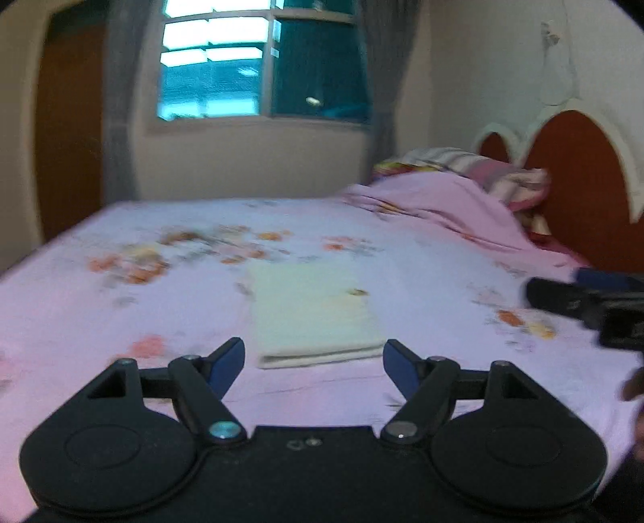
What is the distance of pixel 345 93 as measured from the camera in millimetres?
1844

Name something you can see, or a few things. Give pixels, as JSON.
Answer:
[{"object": "red headboard", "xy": [571, 188]}]

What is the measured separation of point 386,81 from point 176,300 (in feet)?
6.433

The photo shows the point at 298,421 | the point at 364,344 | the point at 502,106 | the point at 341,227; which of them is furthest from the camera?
the point at 502,106

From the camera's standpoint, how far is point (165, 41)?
1.451 m

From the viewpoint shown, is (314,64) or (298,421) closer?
(298,421)

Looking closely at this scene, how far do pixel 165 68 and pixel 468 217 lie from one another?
2.127 metres

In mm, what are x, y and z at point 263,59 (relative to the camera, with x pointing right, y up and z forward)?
(-365, 1488, 1665)

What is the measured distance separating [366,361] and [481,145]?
4.808ft

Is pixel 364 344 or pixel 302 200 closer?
pixel 364 344

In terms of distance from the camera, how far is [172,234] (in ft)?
2.627

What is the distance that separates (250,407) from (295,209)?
91.0cm

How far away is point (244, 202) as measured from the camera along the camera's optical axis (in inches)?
47.72

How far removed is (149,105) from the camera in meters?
1.577

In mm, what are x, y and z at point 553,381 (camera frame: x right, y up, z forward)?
(341, -155, 309)

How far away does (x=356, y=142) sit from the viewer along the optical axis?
6.328 feet

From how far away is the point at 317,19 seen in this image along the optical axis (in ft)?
5.136

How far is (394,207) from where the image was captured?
1.021 meters
